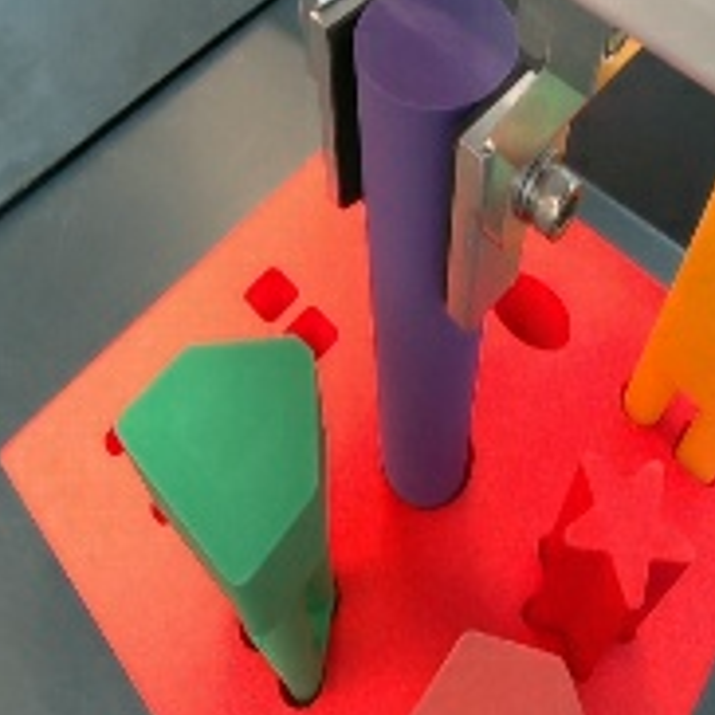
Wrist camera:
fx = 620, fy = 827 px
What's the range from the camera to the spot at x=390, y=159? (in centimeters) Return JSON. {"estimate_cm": 12.4}
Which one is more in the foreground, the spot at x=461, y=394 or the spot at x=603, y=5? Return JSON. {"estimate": "spot at x=603, y=5"}
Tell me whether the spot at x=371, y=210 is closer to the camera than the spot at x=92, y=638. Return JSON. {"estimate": true}
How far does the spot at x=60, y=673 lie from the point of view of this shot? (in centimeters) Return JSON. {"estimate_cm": 25.5}
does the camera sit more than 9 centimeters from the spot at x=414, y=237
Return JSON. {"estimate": true}
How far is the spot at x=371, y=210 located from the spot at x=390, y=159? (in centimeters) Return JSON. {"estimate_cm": 1.8}
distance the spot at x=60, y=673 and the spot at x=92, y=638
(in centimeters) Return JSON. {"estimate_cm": 1.5}
